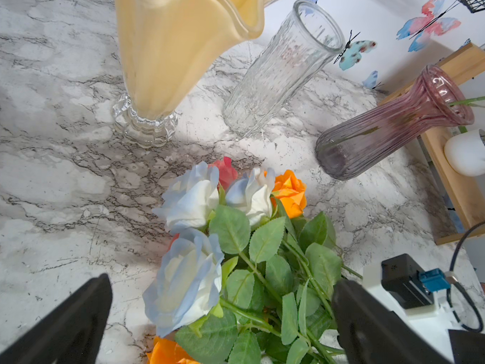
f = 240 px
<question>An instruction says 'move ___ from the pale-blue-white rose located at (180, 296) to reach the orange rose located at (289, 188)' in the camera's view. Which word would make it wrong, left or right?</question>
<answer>left</answer>
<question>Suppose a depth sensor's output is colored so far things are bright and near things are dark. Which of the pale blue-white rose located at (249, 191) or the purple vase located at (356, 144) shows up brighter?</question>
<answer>the purple vase</answer>
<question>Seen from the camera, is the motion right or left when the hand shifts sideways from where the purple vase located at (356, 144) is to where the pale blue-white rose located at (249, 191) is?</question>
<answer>left</answer>
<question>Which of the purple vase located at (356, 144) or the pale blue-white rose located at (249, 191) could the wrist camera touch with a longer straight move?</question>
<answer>the purple vase</answer>
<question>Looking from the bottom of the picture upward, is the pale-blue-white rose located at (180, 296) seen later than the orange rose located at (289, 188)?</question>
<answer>no</answer>
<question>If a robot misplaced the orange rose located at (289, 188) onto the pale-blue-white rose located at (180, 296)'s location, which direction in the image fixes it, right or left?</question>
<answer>right</answer>
